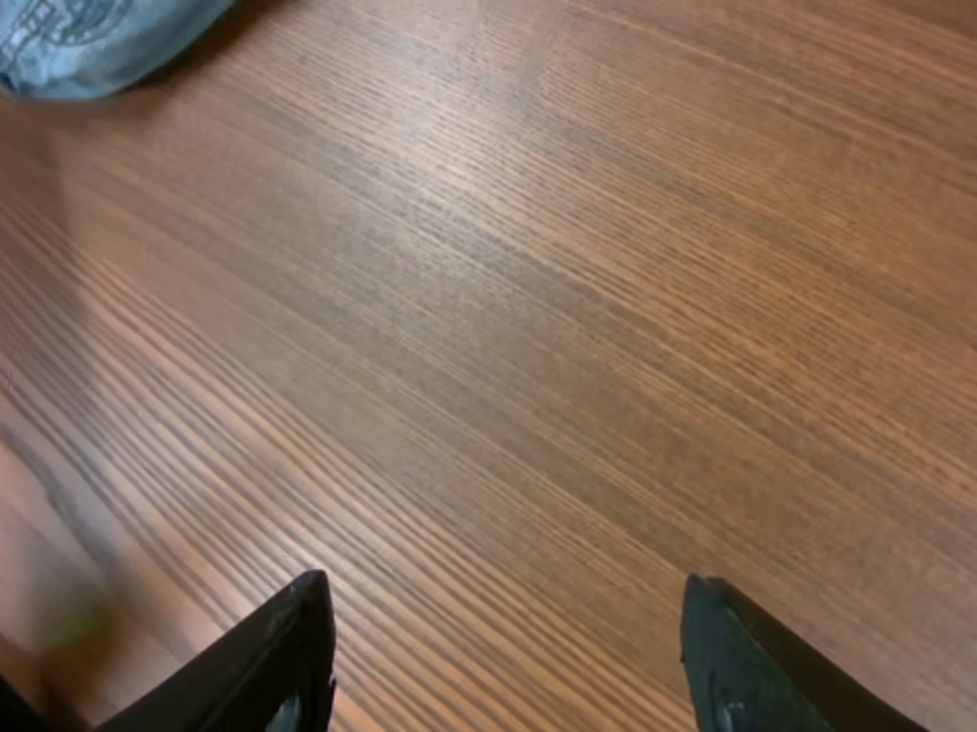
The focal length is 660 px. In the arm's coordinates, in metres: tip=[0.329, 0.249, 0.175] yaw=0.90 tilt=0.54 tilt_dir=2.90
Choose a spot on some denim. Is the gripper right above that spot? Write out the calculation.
Denim: at (51, 49)
Where the gripper would land: (632, 474)
Gap right in the picture ≈ -0.293 m
Gap up in the picture ≈ 0.210 m
Picture right, in the arm's axes = (cos(yaw), sin(yaw)) = (cos(0.90), sin(0.90)) = (0.622, 0.783)
Picture up, in the arm's axes = (-sin(yaw), cos(yaw)) = (-0.783, 0.622)
Move = gap right · picture right + gap up · picture up = -0.293 · (0.622, 0.783) + 0.210 · (-0.783, 0.622) = (-0.347, -0.099) m
Target = tip + move = (0.329, 0.249) + (-0.347, -0.099) = (-0.018, 0.150) m
Length of the move = √((-0.347)² + (-0.099)²) = 0.361 m
Lined up (within 0.02 m)? 0.361 ≥ 0.02, so no
